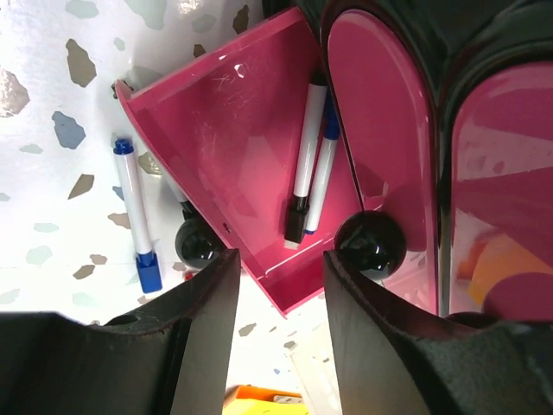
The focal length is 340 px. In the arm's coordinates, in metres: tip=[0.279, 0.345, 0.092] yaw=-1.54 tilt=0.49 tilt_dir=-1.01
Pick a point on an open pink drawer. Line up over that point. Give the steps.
Open pink drawer: pixel (216, 138)
Going straight down, the gripper lands at: (234, 182)
Offset right in the image ≈ -0.007 m
Offset up in the image ≈ 0.028 m
Image right, in the arm's axes = (cos(yaw), sin(yaw)) = (cos(-1.54), sin(-1.54)) = (0.031, -1.000)
Image up, in the arm's axes = (-sin(yaw), cos(yaw)) = (1.000, 0.031)
Move = offset right · image right + offset up · image up = -0.007 · (0.031, -1.000) + 0.028 · (1.000, 0.031) = (0.028, 0.008) m
Target = tip + move = (0.279, 0.345) + (0.028, 0.008) = (0.307, 0.353) m
Length of the move = √(0.028² + 0.008²) = 0.029 m
Lined up before moving (within 0.02 m)? 0.029 ≥ 0.02, so no
